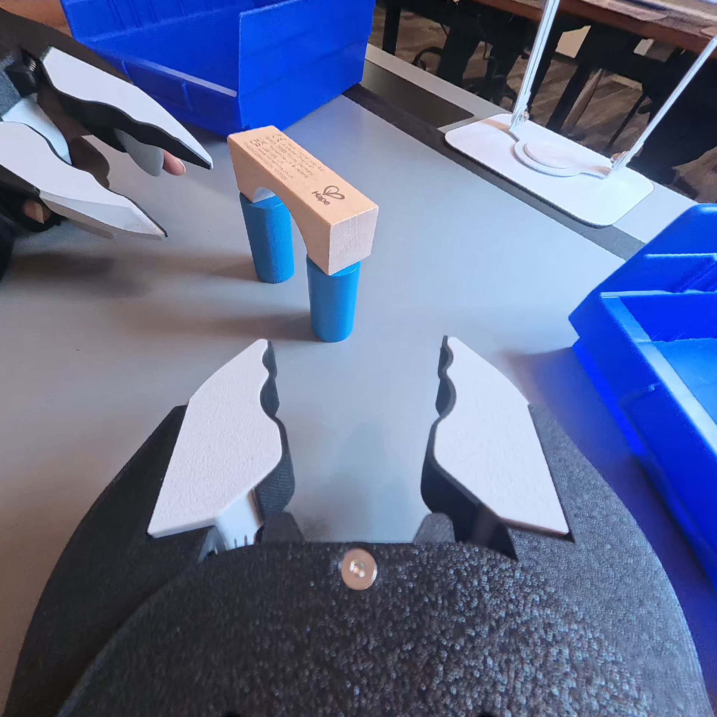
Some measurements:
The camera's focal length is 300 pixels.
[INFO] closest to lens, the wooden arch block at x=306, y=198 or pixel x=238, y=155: The wooden arch block at x=306, y=198.
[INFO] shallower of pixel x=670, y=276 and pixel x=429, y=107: Pixel x=670, y=276.
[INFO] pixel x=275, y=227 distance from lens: 19.1 cm.
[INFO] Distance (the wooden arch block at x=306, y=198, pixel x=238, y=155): 6.0 cm.
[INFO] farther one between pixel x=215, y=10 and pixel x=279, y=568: Pixel x=215, y=10.
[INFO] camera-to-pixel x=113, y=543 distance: 5.7 cm.
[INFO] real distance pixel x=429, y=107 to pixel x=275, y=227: 40.1 cm.
